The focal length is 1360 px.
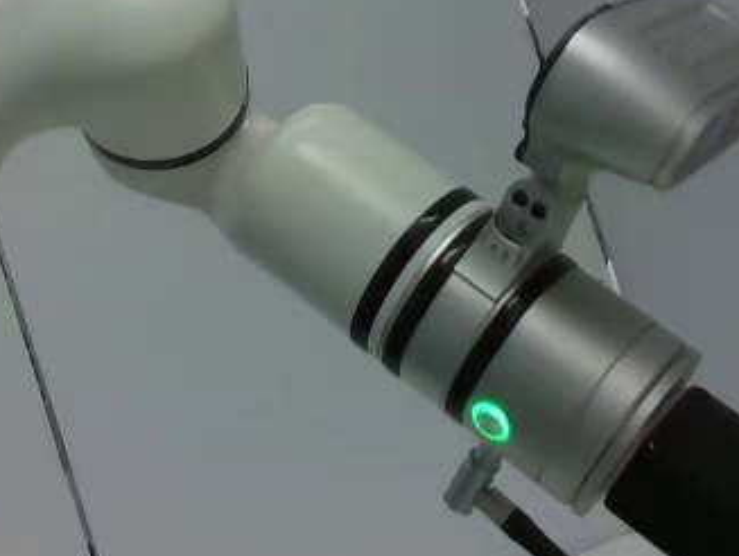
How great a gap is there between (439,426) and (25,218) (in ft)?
1.010

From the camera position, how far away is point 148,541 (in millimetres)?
868

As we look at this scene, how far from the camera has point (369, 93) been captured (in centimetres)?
93.9

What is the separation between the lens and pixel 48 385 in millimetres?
854

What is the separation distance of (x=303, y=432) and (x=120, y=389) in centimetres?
12.4

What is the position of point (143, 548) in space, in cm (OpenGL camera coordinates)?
(-14.2, -16.9, -86.6)

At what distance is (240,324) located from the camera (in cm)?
89.7

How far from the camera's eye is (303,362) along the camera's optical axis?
0.909 m

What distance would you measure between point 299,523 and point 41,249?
0.243m

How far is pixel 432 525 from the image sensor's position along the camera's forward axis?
0.928 m

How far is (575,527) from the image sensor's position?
3.148ft

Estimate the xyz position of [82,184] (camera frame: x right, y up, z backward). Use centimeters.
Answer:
(-18.4, 6.0, -87.0)

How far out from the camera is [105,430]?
34.01 inches

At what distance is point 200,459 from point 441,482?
167 mm

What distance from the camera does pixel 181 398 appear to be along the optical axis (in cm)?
88.1

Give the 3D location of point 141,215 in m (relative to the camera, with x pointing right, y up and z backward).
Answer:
(-0.148, 0.040, -0.881)

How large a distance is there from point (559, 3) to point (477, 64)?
71 mm

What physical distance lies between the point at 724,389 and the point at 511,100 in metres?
0.247
